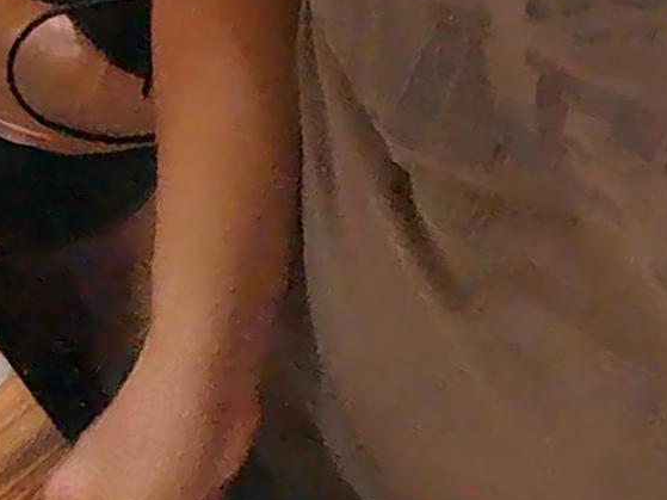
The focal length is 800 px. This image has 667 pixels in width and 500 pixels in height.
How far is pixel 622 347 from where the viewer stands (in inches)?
10.20

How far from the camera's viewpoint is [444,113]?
0.255 m

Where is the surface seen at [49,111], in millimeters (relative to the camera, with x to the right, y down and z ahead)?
(-233, -113, 615)

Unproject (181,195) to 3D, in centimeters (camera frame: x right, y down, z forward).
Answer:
(-7.3, -2.6, 36.7)

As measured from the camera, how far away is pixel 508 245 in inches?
10.64

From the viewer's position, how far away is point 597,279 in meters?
0.253

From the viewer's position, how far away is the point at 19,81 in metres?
0.588

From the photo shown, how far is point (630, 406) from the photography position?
26.8 cm

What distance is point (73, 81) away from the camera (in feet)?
1.974

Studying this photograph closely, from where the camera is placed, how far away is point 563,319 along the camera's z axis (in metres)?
0.270

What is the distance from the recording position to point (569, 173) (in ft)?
0.784
